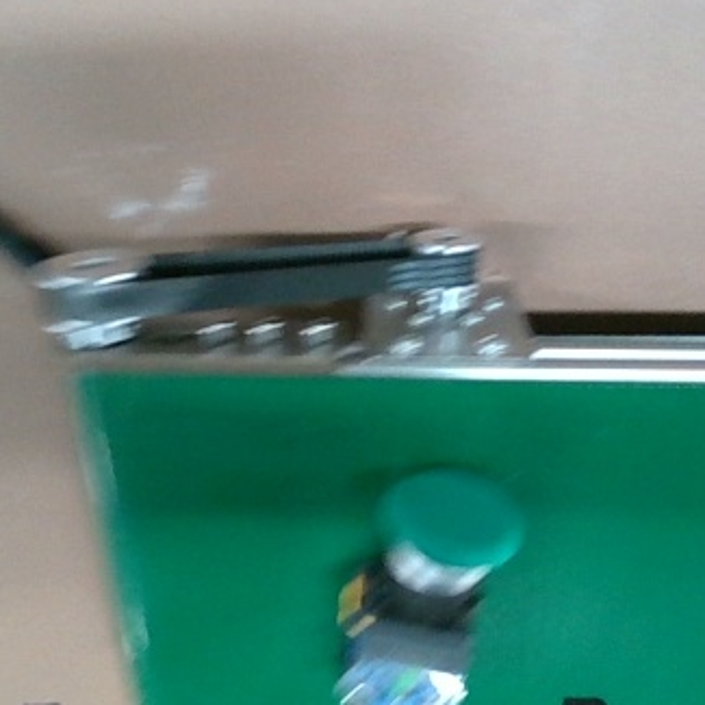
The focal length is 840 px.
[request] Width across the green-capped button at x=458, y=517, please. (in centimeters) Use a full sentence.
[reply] The green-capped button at x=458, y=517 is approximately 2.9 cm in width.
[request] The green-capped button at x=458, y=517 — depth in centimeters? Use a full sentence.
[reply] The depth at the green-capped button at x=458, y=517 is 25.4 cm.
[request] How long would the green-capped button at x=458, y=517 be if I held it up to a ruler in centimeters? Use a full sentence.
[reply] Judging from the image, the green-capped button at x=458, y=517 is about 4.3 cm long.
